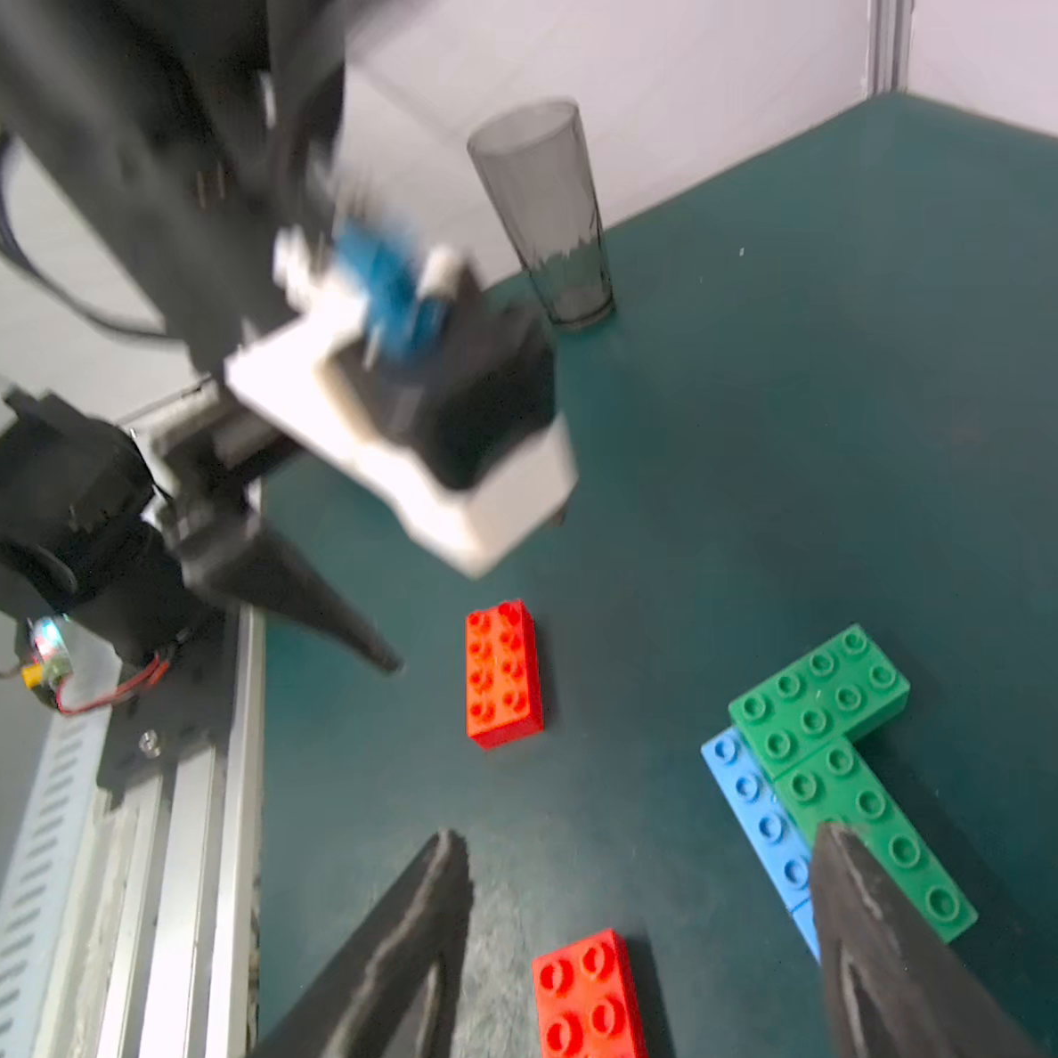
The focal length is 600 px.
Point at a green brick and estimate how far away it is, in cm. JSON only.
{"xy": [838, 692], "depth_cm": 24.4}
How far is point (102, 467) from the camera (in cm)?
30.1
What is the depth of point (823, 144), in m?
0.66
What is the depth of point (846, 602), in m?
0.31
